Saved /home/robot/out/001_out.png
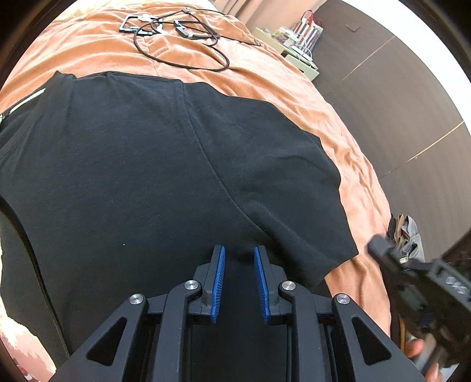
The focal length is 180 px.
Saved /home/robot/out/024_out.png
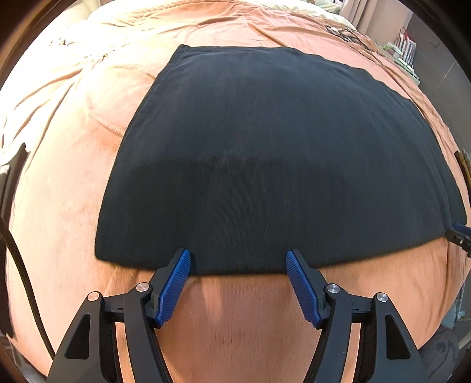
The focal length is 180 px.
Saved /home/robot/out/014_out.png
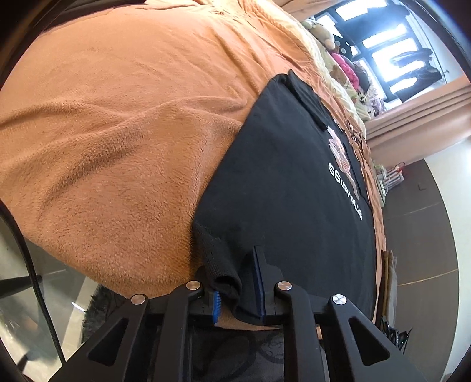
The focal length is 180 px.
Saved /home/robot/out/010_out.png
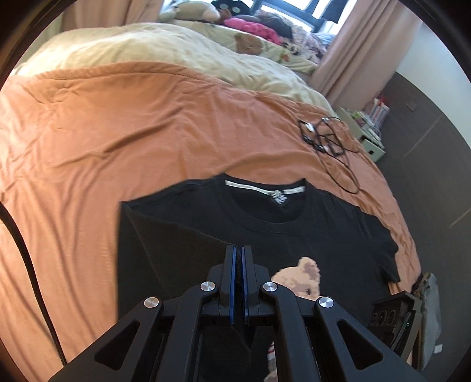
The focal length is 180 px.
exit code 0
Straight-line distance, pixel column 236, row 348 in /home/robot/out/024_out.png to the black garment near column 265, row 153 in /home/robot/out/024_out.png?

Around 14.4 centimeters.

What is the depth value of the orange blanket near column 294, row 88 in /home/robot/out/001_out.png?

I'd estimate 31.2 centimeters.

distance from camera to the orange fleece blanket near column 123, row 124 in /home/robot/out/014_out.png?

Estimated at 9.4 centimeters.

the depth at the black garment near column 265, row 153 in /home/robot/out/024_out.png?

The camera is 13.8 centimeters from the black garment near column 265, row 153 in /home/robot/out/024_out.png.

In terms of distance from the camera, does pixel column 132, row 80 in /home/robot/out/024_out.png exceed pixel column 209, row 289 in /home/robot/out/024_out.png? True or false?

true

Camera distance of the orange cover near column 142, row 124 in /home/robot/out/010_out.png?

I'd estimate 31.3 centimeters.

